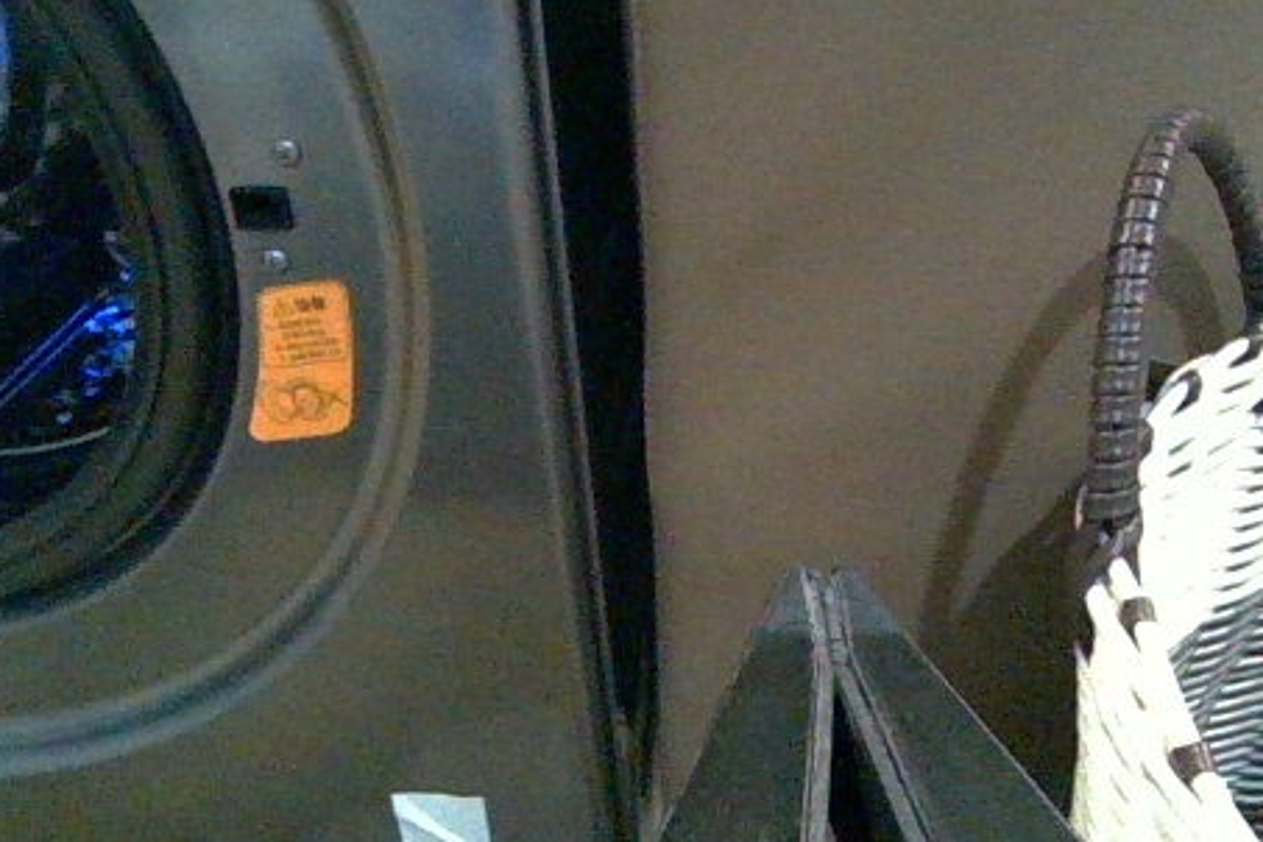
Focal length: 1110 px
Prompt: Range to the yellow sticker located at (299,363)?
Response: About 0.377 m.

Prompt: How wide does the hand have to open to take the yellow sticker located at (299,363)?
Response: About 0.034 m.

